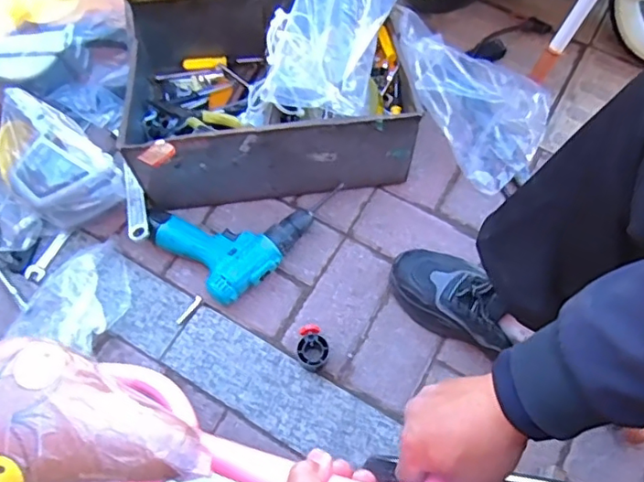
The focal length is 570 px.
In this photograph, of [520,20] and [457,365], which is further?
[520,20]

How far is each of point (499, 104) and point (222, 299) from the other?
20.16 inches

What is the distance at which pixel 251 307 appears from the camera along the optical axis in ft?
2.683

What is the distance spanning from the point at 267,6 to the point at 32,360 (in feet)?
2.064

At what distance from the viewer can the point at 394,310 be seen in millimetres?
824

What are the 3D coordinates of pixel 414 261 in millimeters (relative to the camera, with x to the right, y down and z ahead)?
(129, 28, 792)

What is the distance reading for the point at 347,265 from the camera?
849 mm

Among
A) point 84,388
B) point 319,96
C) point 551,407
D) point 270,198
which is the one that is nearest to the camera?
point 551,407

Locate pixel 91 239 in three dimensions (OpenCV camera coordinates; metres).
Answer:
(-0.345, -0.003, 0.851)

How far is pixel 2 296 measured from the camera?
80.0cm

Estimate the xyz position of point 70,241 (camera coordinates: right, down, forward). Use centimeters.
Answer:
(-37.5, 0.0, 84.6)

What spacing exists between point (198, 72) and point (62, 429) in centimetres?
67.3

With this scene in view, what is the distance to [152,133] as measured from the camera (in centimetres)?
87.0

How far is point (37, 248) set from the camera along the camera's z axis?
834 millimetres

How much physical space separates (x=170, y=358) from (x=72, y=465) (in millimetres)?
351

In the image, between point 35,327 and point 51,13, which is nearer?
point 35,327

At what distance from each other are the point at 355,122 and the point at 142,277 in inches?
15.04

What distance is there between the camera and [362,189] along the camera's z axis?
2.947ft

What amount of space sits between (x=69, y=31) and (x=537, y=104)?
739 mm

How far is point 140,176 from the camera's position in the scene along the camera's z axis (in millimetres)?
784

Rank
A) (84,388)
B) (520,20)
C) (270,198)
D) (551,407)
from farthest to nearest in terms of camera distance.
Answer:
(520,20), (270,198), (84,388), (551,407)

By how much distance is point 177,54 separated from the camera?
93.7 centimetres
